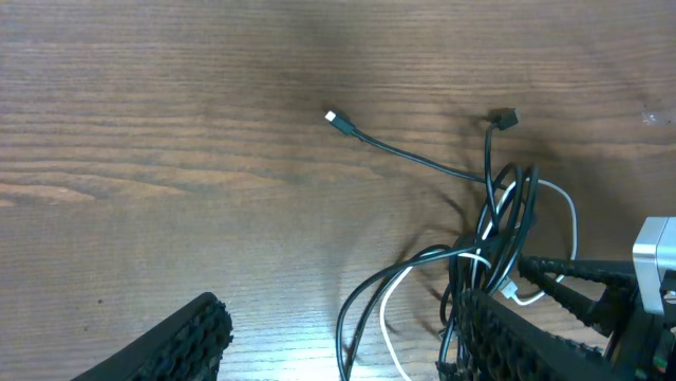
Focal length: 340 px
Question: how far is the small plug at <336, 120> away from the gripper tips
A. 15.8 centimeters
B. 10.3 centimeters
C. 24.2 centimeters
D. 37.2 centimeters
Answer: C

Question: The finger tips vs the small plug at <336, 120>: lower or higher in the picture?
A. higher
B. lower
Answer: B

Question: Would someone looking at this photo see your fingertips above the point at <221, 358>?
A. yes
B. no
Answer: A

